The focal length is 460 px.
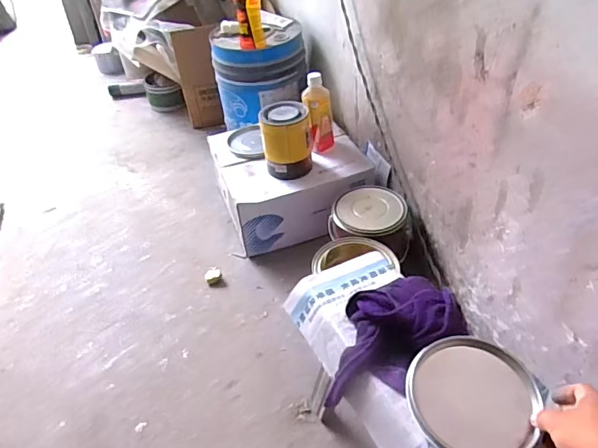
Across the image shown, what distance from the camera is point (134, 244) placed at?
1203 millimetres

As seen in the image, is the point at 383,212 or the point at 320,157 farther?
the point at 320,157

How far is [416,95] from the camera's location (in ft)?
2.89

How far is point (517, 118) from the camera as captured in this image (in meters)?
0.64

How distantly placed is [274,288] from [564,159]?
0.65 meters

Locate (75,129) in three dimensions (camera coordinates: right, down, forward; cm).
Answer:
(-82.2, -34.8, 169.6)

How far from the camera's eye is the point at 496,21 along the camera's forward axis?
2.075ft

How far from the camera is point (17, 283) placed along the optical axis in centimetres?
111.6

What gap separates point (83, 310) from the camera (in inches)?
40.38

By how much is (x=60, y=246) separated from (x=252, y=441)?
0.75 m

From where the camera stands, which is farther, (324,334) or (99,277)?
(99,277)

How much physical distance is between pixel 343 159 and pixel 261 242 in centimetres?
28.6

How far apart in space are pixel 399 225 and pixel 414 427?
1.603 ft

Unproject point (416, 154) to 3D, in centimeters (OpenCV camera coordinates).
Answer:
(23.6, -14.0, 93.1)

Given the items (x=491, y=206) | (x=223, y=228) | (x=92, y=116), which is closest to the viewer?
(x=491, y=206)

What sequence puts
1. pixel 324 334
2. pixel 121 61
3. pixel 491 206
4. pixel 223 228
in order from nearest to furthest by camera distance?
pixel 324 334
pixel 491 206
pixel 223 228
pixel 121 61

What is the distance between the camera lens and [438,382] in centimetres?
69.2

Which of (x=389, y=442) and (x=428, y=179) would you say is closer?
(x=389, y=442)

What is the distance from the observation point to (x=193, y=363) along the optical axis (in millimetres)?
905

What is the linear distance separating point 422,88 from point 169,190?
2.668 ft

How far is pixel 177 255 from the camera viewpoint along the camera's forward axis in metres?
1.17

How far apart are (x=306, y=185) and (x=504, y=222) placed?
47.0 centimetres

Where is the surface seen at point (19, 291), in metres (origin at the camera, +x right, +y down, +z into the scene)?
(-0.662, 0.160, 1.095)
